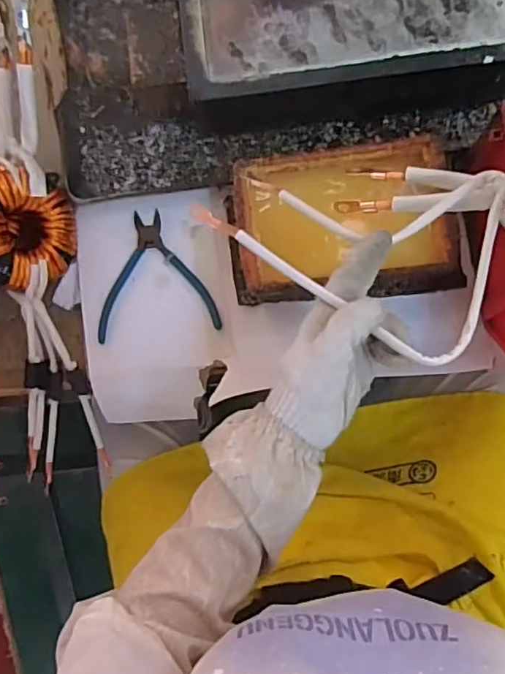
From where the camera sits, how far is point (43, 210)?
0.58m

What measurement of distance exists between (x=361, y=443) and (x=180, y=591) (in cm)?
33.5

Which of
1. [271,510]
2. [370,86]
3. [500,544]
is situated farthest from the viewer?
[370,86]

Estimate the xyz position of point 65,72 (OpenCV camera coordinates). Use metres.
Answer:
(-0.200, -0.283, 0.625)

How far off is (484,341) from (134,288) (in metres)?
0.36

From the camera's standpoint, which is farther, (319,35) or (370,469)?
(370,469)

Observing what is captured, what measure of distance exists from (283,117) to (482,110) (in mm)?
213

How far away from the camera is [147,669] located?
1.041 feet

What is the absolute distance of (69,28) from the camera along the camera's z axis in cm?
66.8

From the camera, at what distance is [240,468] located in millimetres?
385

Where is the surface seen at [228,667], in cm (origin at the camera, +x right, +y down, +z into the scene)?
(-1.1, 15.2, 25.9)

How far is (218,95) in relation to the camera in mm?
554

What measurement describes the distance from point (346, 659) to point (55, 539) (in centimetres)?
79.5

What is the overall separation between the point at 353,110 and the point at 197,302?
26.5 cm

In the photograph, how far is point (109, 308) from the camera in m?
0.60

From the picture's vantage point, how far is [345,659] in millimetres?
269

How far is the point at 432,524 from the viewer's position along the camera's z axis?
563 mm

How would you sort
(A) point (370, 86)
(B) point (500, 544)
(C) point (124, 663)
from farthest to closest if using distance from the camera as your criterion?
(A) point (370, 86) → (B) point (500, 544) → (C) point (124, 663)

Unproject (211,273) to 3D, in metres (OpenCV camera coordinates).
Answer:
(-0.043, -0.067, 0.607)

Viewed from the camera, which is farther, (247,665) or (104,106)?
(104,106)

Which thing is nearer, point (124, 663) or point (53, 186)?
point (124, 663)

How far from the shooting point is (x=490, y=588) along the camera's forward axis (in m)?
0.52

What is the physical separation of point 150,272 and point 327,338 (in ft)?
0.92
